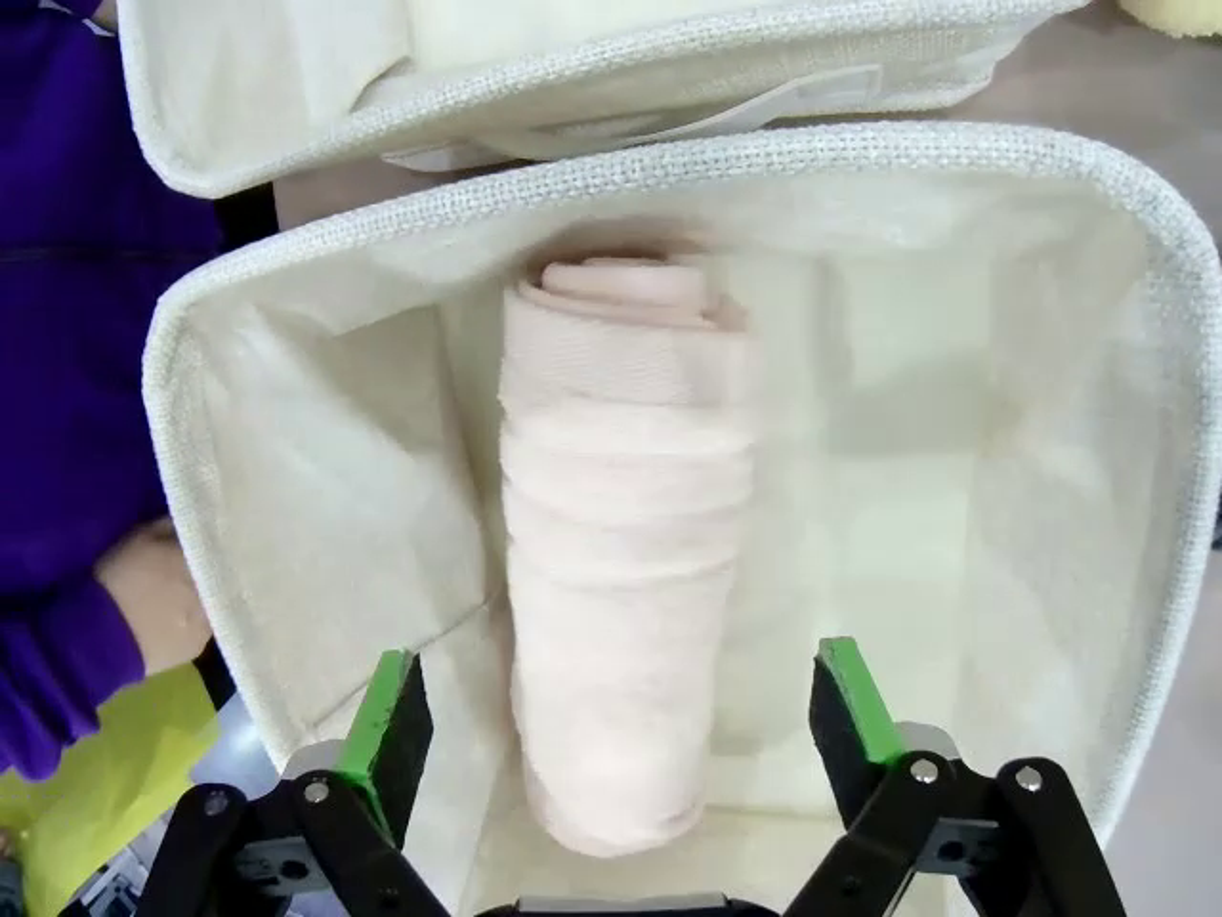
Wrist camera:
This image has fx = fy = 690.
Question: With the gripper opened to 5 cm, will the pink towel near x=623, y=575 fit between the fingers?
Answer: no

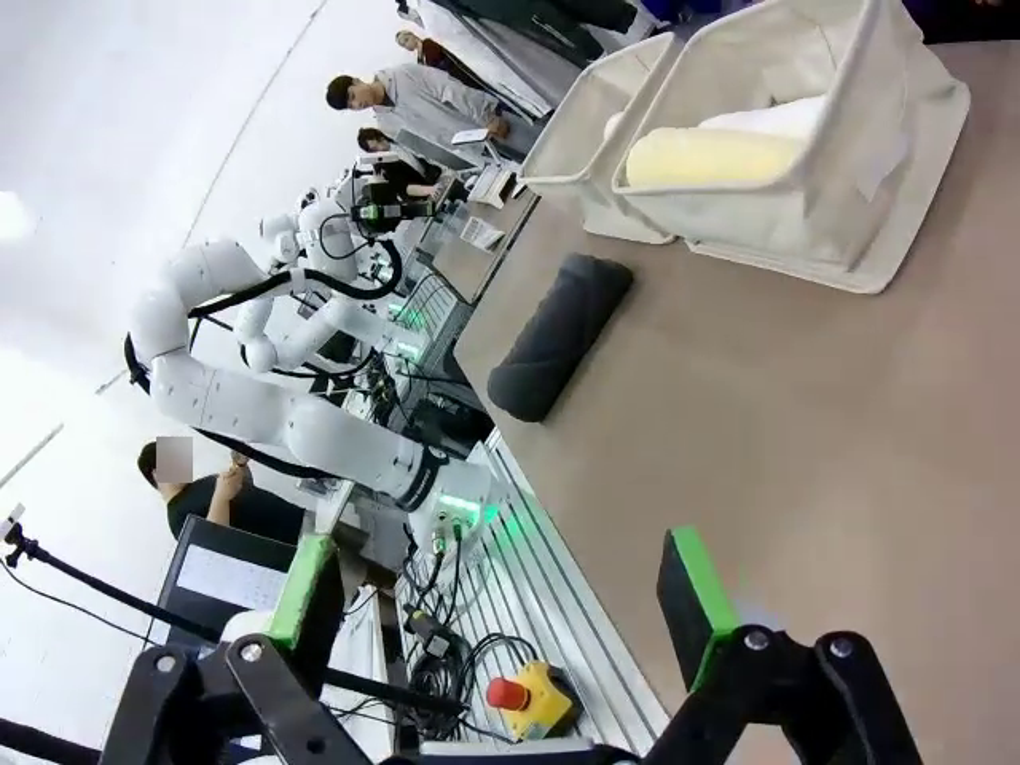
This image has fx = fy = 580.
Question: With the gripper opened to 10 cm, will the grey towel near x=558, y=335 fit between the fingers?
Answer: yes

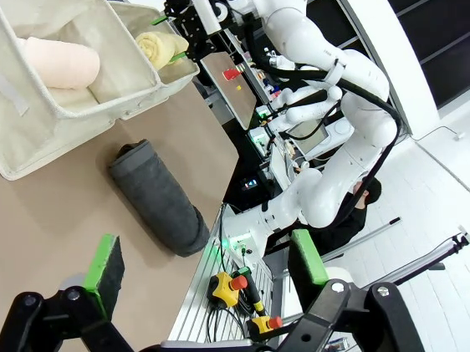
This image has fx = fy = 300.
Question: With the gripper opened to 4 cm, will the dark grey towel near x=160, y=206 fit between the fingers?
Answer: no

